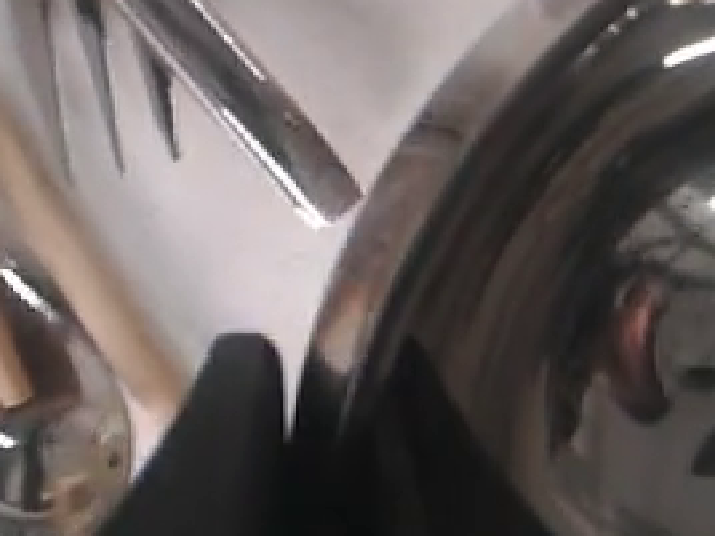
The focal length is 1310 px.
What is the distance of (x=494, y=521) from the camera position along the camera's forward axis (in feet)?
0.289

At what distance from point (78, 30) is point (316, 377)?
0.116 metres

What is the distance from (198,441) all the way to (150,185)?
11.9cm

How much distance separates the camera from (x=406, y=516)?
0.088 meters

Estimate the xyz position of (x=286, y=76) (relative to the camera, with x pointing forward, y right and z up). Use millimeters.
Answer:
(211, -11, 31)

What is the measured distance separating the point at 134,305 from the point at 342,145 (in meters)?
0.043

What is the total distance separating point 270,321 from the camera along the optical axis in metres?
0.218

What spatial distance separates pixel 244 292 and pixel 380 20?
5.0cm

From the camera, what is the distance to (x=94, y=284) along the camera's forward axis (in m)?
0.214

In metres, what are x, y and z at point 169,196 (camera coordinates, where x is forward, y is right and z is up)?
(0.212, -0.031, 0.012)

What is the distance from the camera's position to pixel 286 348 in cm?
21.9

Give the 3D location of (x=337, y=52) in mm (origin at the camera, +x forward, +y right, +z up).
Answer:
(210, -3, 35)

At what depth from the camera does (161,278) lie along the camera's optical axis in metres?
0.215

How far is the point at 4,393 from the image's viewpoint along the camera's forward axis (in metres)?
0.210

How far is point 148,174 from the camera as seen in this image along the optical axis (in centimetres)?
21.1

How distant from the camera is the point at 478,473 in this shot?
96 mm

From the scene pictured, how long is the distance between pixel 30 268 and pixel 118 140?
2.5cm
